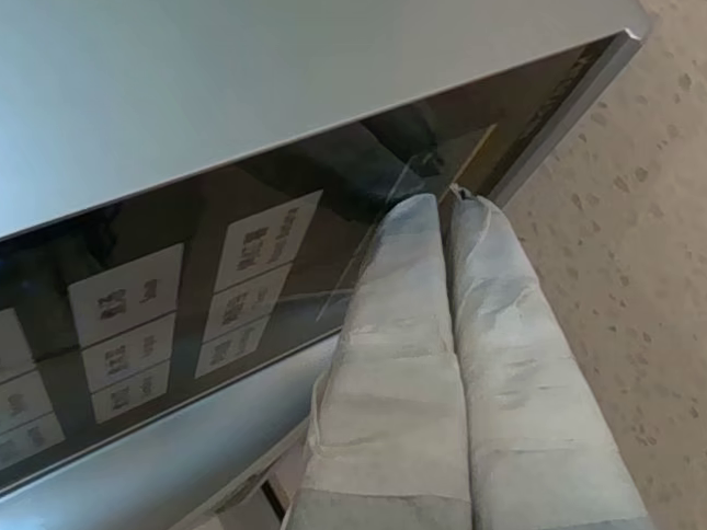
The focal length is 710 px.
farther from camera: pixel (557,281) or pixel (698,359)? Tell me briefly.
Pixel (557,281).

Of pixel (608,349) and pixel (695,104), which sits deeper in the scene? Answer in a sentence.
That would be pixel (608,349).

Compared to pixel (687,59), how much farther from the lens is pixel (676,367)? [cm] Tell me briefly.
Close to 3.3 cm.

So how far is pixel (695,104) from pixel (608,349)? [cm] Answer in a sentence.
The distance is about 7.5 cm.

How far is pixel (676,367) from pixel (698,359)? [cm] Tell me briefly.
0.7 cm or so.

